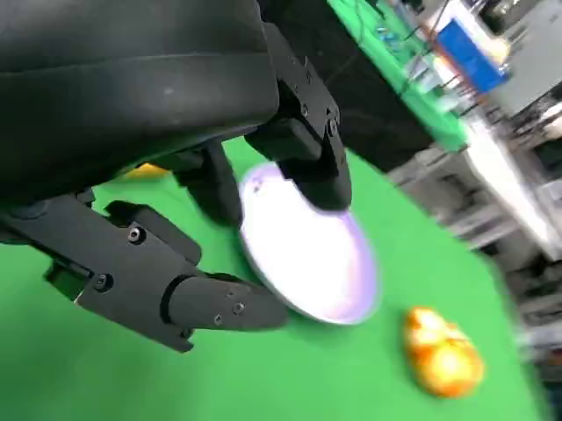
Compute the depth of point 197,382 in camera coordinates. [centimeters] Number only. 23.8
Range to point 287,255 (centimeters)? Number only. 36.2
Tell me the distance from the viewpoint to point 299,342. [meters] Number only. 0.315
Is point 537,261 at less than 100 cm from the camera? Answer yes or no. No
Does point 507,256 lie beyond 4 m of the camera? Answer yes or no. No
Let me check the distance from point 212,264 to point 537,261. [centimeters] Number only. 316.6
